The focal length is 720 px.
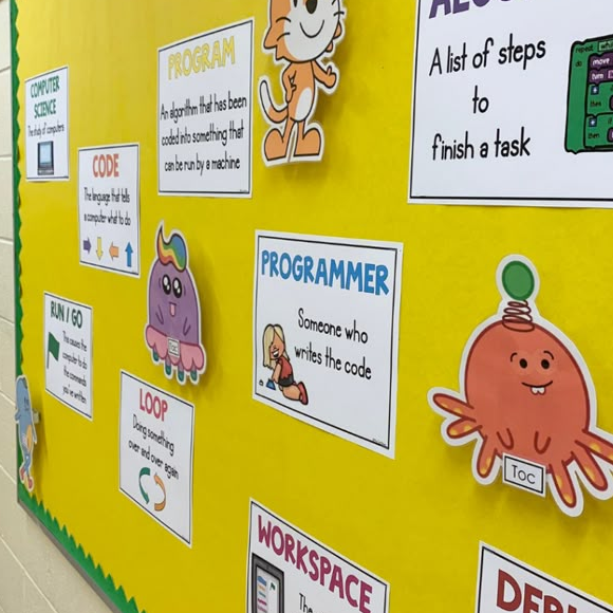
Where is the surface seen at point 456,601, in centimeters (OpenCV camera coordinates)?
(12, 24, 58)

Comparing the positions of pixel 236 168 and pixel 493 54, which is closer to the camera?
pixel 493 54

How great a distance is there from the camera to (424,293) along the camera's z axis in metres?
0.58

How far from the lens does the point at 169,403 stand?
0.99 metres

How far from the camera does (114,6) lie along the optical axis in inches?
42.1

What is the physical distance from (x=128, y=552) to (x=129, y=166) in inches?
22.8

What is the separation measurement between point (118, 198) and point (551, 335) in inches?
30.3

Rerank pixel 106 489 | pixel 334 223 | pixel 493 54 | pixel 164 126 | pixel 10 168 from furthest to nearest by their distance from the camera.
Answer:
1. pixel 10 168
2. pixel 106 489
3. pixel 164 126
4. pixel 334 223
5. pixel 493 54

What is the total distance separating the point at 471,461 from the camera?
55 centimetres

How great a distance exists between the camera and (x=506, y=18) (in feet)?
1.65

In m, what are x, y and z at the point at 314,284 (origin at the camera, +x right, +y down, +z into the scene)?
(0.01, -0.02, 0.70)

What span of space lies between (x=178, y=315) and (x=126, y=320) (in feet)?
0.60

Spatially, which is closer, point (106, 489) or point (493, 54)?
point (493, 54)

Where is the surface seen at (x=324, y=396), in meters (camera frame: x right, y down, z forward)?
(0.02, 0.09, 0.69)

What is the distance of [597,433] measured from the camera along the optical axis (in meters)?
0.46

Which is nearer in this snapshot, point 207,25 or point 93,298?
point 207,25

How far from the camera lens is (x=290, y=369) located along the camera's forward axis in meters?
0.74

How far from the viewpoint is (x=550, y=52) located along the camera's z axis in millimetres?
474

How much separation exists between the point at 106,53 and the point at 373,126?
0.64 metres

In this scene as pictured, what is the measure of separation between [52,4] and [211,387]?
0.81 meters

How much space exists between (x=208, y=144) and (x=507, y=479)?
1.73 ft

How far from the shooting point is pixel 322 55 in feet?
2.18

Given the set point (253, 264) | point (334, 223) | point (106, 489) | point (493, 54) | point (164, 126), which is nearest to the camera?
point (493, 54)
